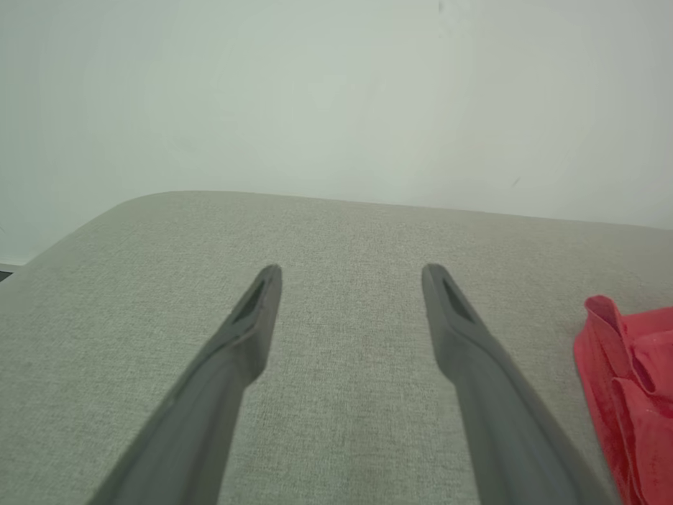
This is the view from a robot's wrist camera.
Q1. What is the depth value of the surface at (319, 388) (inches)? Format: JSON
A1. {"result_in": 8.4}

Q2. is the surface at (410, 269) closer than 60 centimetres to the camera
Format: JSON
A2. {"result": true}

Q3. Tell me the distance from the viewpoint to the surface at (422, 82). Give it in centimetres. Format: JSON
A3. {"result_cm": 55.8}

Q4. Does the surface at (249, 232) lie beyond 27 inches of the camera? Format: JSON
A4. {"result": false}

